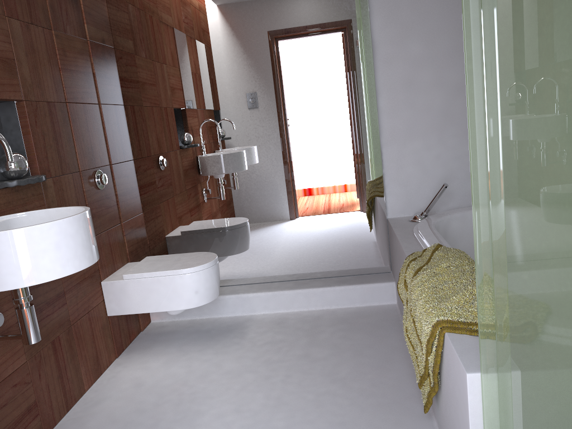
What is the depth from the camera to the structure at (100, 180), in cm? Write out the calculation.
Opposite edges: (100, 170), (100, 189)
Real size parallel to the image plane ≈ 9.8 cm
Size in pixels = 189 - 170 = 19 px
Focal length ≈ 500 px
Distance from the camera = focal length · real size / size in pixels = 500 · 9.8 / 19 = 257.9 cm
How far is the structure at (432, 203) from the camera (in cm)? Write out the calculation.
Opposite edges: (448, 185), (414, 221)
Real size parallel to the image plane ≈ 27.0 cm
Size in pixels = √((448 - 414)² + (221 - 185)²) = 50 px
Distance from the camera = focal length · real size / size in pixels = 500 · 27.0 / 50 = 270.0 cm
